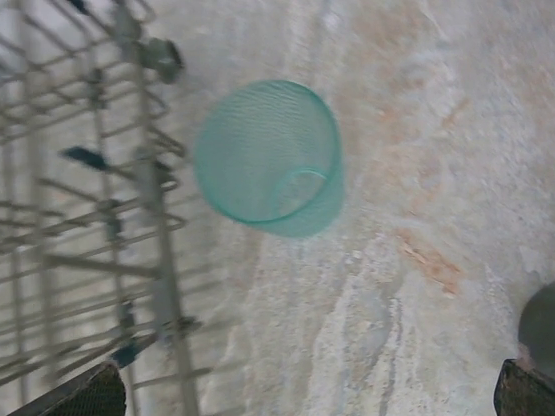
To bring the tool in line with the textured teal plastic tumbler, nudge it left.
The distance from the camera to the textured teal plastic tumbler comes out to 0.30 m.
